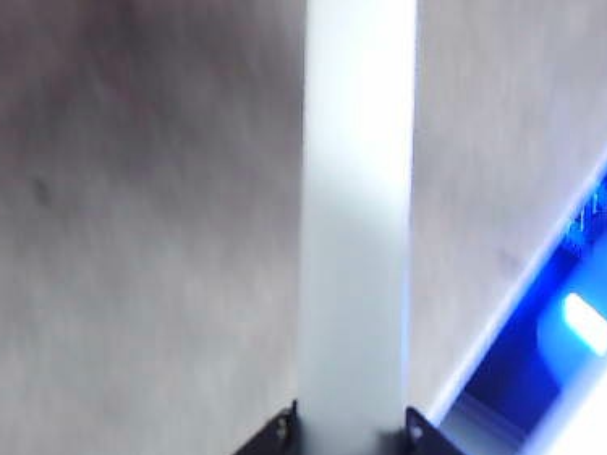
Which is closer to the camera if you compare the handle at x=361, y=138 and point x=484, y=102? handle at x=361, y=138
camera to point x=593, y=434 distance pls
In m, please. 0.239
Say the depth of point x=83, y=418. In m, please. 0.255
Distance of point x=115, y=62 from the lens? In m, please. 0.247
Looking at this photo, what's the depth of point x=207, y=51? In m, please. 0.244
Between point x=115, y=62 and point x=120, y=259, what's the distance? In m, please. 0.064
